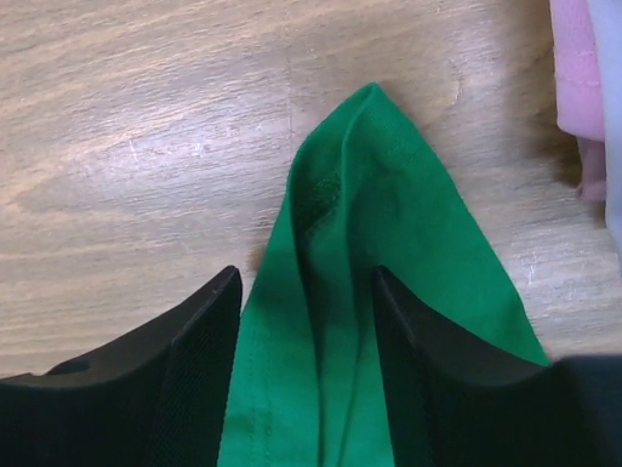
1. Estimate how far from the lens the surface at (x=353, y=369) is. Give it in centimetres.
15.8 centimetres.
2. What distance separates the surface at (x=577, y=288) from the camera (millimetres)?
144 millimetres.
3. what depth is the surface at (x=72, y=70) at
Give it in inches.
6.0 inches.
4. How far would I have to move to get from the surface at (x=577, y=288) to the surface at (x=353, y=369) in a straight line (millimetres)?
75 millimetres.
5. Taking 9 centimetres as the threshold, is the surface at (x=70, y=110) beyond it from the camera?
Yes.
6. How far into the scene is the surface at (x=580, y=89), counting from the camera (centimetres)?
10.9 centimetres.
